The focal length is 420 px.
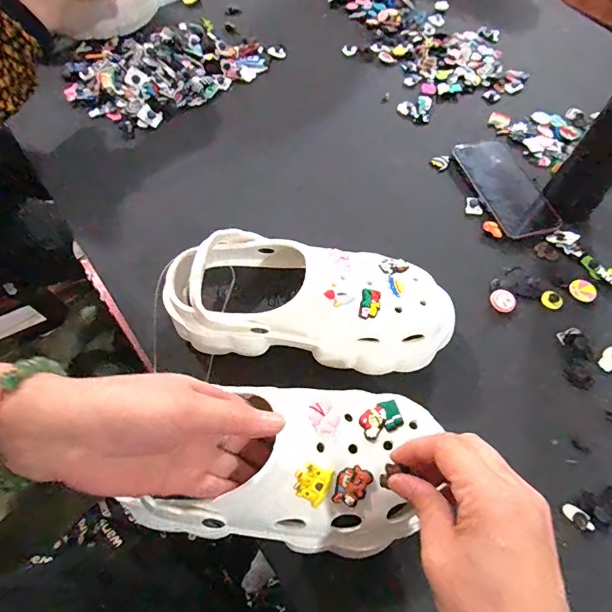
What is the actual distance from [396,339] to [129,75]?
0.522m

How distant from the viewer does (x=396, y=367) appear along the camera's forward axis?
402 mm

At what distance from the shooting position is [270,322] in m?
0.365

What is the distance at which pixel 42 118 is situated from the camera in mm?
606

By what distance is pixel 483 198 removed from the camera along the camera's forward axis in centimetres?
54.3

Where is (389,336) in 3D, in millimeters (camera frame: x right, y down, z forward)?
(74, 27, 377)

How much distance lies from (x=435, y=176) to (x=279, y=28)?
0.390 m

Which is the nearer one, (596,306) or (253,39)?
(596,306)

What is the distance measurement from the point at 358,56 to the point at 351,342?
1.777ft

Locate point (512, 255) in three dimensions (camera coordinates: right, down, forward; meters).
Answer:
(0.245, -0.060, 0.504)

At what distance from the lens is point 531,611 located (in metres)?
0.188

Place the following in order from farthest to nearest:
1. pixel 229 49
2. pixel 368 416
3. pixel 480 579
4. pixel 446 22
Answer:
pixel 446 22
pixel 229 49
pixel 368 416
pixel 480 579

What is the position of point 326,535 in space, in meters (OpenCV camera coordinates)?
(0.015, 0.166, 0.307)

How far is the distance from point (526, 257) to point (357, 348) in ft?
0.870

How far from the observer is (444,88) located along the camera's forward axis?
653mm

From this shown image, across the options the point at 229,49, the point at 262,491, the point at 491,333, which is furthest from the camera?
the point at 229,49

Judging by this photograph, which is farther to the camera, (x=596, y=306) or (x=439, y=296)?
(x=596, y=306)

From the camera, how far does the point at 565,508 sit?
368mm

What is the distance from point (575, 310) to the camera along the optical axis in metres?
0.471

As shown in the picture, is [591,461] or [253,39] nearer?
[591,461]

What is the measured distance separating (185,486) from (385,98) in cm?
59.9

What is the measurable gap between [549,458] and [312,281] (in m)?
0.276

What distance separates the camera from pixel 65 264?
2.714 feet
